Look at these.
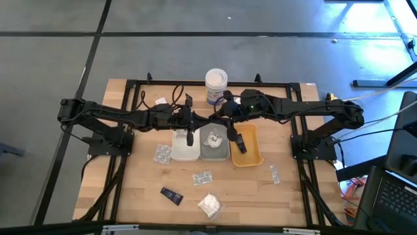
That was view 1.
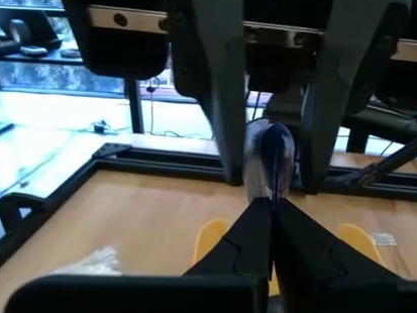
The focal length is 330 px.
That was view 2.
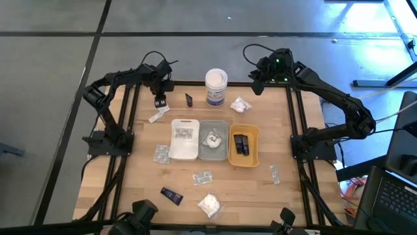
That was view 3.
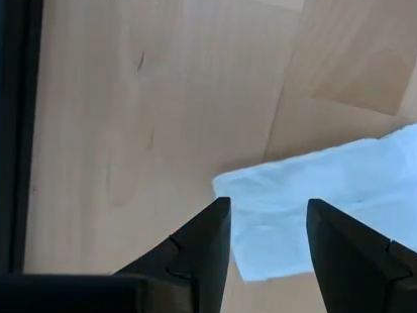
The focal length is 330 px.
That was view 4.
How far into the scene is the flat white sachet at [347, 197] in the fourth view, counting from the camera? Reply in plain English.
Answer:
About 5.2 inches from the camera.
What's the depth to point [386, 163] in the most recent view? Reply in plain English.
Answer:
That's 4.9 inches.
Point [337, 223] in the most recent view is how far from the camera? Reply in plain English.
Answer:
Around 3.2 inches.
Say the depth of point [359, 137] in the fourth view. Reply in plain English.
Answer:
The depth is 5.0 inches.
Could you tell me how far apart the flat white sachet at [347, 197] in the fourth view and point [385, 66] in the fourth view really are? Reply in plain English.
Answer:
About 2.1 inches, straight-line.
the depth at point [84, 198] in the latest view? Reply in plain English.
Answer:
I'd estimate 6.0 inches.
